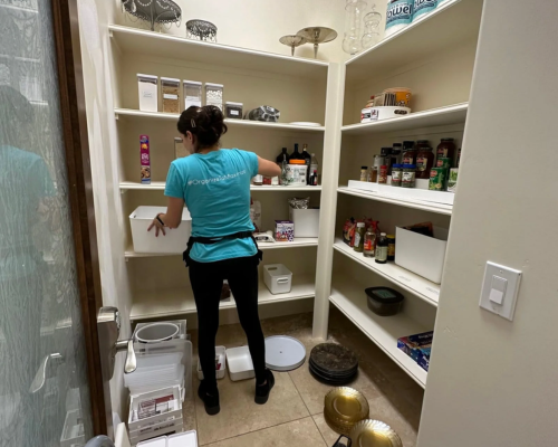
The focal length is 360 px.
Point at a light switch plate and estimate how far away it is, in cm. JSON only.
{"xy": [499, 286], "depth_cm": 84.8}
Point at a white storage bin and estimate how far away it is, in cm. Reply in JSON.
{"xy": [160, 241], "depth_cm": 164.0}
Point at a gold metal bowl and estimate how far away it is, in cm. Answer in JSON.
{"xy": [345, 406], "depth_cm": 157.7}
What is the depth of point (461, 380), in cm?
95.3
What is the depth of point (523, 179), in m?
0.80
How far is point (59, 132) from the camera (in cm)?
64.7
